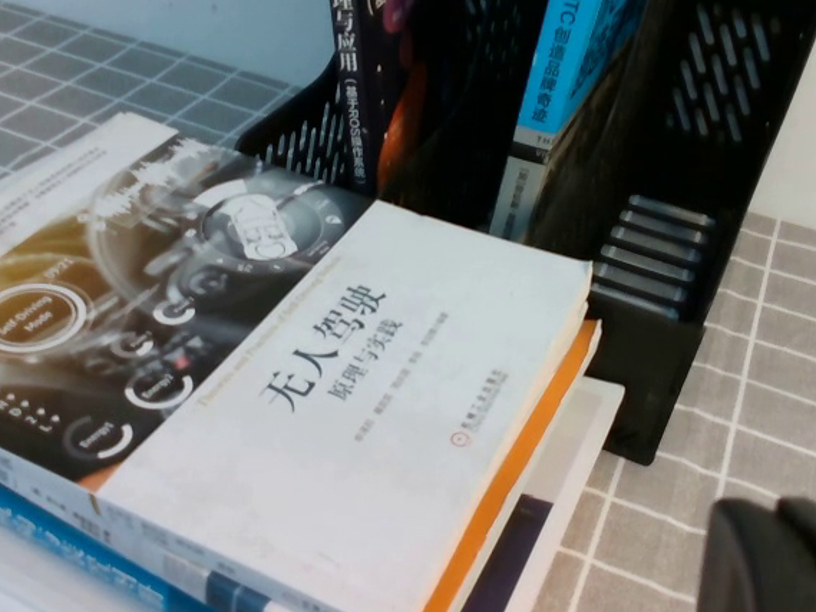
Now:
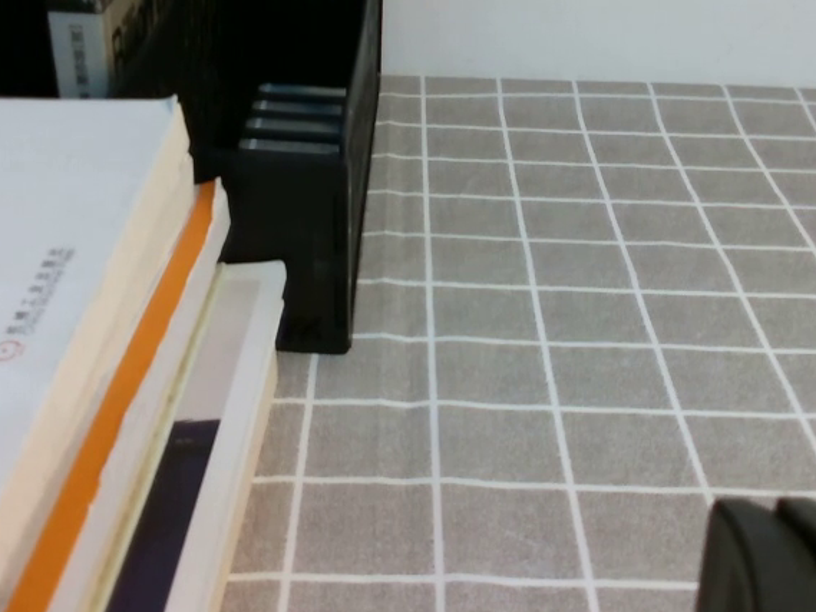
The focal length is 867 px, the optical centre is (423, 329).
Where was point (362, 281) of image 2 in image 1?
[676, 406]
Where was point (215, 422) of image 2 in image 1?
[550, 504]
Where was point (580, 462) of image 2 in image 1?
out of view
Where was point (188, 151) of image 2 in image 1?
[586, 299]
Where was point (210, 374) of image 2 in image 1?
[552, 464]
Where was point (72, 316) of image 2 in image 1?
[501, 426]
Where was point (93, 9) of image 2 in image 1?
[542, 161]
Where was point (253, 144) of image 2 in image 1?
[612, 251]
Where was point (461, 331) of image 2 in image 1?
[751, 479]
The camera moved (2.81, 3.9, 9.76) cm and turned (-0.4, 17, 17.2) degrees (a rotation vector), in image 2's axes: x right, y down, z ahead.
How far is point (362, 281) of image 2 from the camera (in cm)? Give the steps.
Same point in image 1: (676, 406)
Lens distortion: small
With the camera's turn undone = (676, 406) rotated by (0.4, -17, -17.2) degrees = (425, 359)
Shift in y = 359 − 281 = 78 px
Pixels from centre = 359 − 329 = 30 px
Depth = (focal length × move down − pixels from centre × move ahead) ÷ shift = (867 × 3.9 − 30 × 9.76) ÷ 78 = (3381.3 − 292.8) ÷ 78 = 3088.5 ÷ 78 = 39.6 cm
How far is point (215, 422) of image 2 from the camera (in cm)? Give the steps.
Same point in image 1: (550, 504)
Lens distortion: small
With the camera's turn undone = (550, 504) rotated by (0.4, -17, -17.2) degrees = (340, 490)
Shift in x = 340 − 215 = 125 px
Pixels from centre = 340 − 423 = -83 px
Depth = (focal length × move right − pixels from centre × move ahead) ÷ shift = (867 × 2.81 − (-83) × 9.76) ÷ 125 = (2436.27 − (-810.08)) ÷ 125 = 3246.35 ÷ 125 = 26.0 cm
